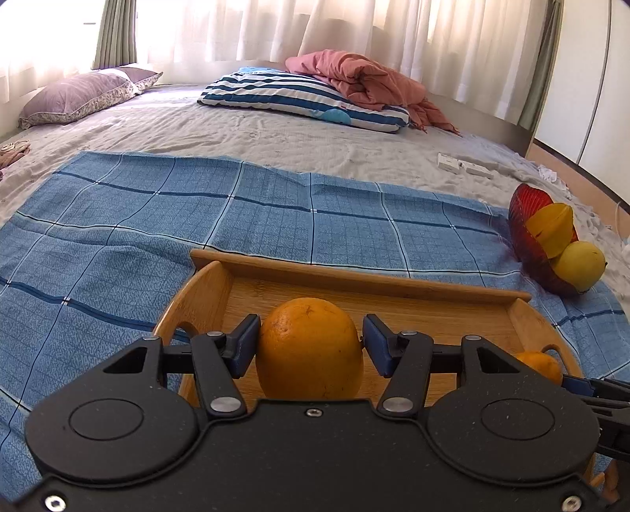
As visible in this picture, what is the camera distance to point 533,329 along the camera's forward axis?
9.47 inches

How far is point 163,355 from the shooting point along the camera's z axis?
0.280 feet

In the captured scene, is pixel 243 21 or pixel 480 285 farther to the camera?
pixel 243 21

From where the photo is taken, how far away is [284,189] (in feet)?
1.32

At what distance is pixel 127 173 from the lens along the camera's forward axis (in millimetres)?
373

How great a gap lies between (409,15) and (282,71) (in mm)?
747

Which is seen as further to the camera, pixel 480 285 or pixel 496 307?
pixel 480 285

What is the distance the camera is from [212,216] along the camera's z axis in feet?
1.08

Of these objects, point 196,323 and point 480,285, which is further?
point 480,285

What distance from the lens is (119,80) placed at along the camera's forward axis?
2.907 feet

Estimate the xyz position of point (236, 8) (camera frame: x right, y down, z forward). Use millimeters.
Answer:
(-366, -1129, 1008)

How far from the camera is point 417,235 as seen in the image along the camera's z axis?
0.38 meters

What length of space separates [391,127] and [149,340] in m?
0.92

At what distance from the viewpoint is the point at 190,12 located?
38.48 inches

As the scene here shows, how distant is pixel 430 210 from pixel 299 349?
39.2cm

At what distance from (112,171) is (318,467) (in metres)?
0.48

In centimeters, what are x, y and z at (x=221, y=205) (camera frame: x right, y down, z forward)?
(-11.4, -5.2, 35.0)

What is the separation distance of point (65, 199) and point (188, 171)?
0.19 meters

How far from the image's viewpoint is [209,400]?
61 mm

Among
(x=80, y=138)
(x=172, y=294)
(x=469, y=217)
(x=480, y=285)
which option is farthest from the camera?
(x=80, y=138)

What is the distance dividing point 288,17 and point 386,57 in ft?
1.71

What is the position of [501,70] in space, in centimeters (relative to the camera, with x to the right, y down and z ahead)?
(103.9, -98.8, 116.0)

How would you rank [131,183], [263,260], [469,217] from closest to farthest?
[263,260] < [131,183] < [469,217]
